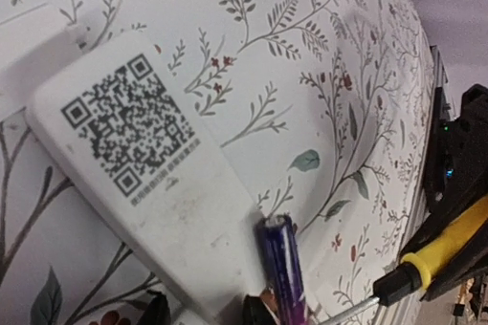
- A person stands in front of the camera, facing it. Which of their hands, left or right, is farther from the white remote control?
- Left
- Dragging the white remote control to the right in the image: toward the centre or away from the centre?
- Toward the centre
